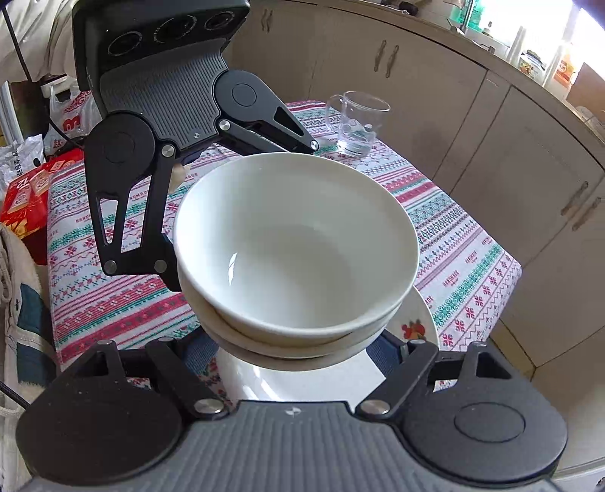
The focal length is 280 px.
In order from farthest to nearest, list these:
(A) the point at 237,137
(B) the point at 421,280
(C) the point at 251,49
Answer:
(C) the point at 251,49 → (B) the point at 421,280 → (A) the point at 237,137

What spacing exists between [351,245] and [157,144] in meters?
0.121

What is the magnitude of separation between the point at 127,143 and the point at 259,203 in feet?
0.268

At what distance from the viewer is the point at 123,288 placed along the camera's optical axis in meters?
0.250

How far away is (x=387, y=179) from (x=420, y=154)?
63.8 centimetres

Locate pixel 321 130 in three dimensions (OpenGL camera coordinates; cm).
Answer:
(5.5, 25.1, -50.3)

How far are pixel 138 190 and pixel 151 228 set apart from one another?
10.20 inches

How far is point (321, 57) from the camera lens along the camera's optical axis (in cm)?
105.1

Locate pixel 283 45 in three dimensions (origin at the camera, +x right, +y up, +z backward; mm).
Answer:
(-52, 1149, -1190)

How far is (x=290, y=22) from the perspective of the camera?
1.061 m

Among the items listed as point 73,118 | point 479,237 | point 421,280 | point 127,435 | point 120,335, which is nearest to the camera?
point 127,435

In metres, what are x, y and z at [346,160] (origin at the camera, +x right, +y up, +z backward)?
(0.090, 0.166, -0.445)

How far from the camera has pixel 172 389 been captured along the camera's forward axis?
62 millimetres

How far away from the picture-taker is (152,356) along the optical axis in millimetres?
81

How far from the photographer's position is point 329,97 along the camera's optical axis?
1144 mm

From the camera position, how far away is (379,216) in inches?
5.33

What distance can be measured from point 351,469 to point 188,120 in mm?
171

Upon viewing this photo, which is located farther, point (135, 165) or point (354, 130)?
point (354, 130)

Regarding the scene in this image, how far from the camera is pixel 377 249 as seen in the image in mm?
132

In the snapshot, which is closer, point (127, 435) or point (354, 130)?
point (127, 435)

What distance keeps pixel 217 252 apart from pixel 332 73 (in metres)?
1.261

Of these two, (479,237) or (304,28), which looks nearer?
(479,237)

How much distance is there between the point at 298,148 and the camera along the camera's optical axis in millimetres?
190
